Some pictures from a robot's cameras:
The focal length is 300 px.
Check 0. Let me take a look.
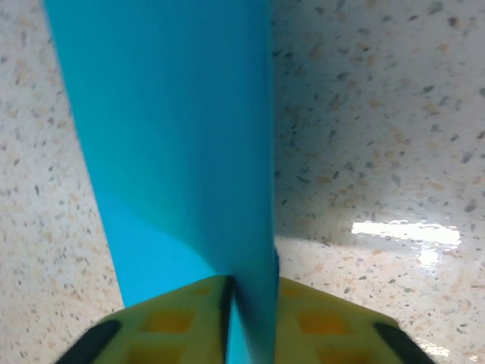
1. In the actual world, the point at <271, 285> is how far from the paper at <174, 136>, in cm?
about 5.7 cm
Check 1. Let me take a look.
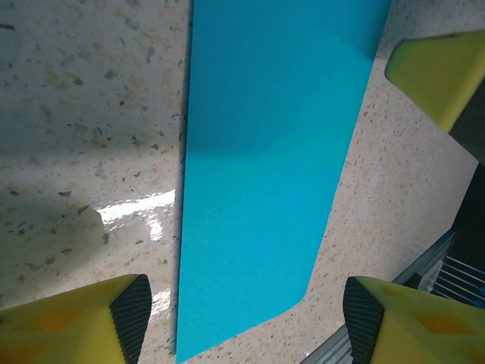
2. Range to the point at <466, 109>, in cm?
about 11.0 cm
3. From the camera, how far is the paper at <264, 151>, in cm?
about 13.9 cm
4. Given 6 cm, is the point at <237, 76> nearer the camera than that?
no
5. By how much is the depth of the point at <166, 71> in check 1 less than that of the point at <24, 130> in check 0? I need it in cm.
2.5 cm
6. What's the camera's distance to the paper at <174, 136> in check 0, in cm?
about 10.1 cm
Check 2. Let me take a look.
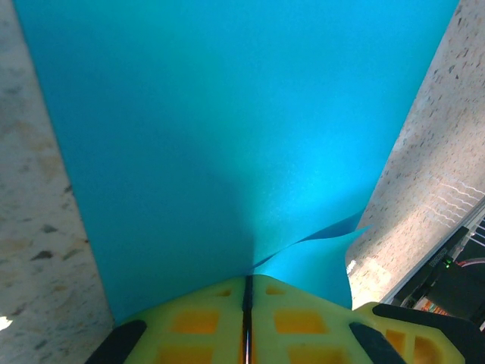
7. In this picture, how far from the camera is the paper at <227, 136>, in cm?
about 6.0 cm
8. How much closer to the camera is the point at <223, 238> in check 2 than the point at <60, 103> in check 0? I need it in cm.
3.6 cm
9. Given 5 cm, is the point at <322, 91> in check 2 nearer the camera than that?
no
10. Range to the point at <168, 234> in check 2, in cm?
about 6.2 cm
